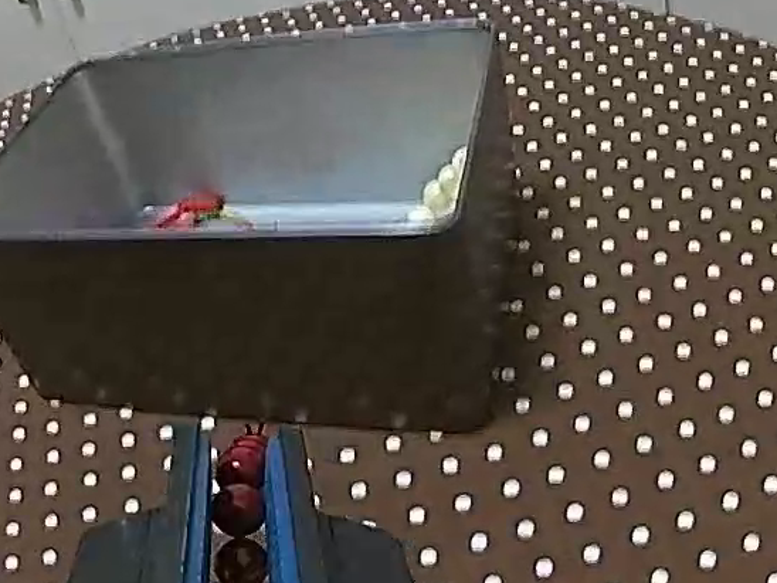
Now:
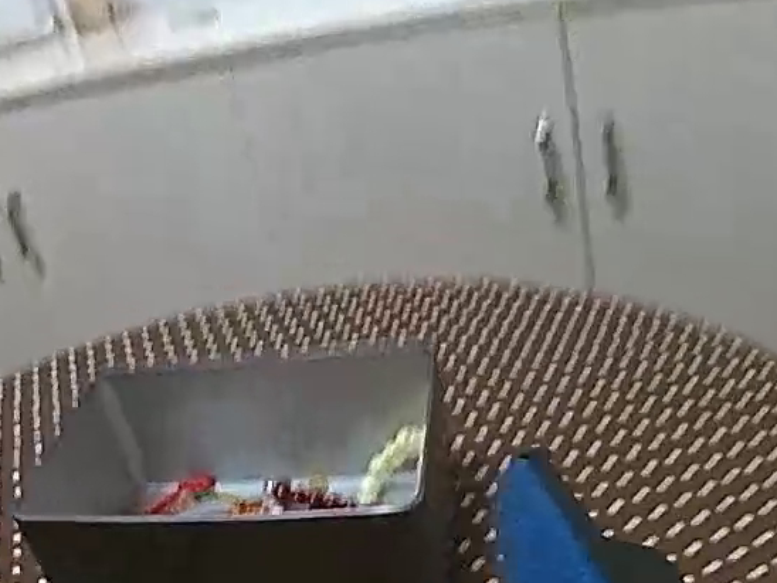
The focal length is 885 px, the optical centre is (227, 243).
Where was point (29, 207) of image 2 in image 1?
out of view
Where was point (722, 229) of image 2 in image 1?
out of view
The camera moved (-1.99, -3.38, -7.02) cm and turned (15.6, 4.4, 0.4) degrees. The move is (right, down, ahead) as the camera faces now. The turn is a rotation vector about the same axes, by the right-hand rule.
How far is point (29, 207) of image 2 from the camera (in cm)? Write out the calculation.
Same point in image 1: out of view, so can't triangulate
Estimated depth ≈ 115.1 cm
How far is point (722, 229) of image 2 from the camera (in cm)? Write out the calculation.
Same point in image 1: out of view, so can't triangulate
Estimated depth ≈ 88.7 cm
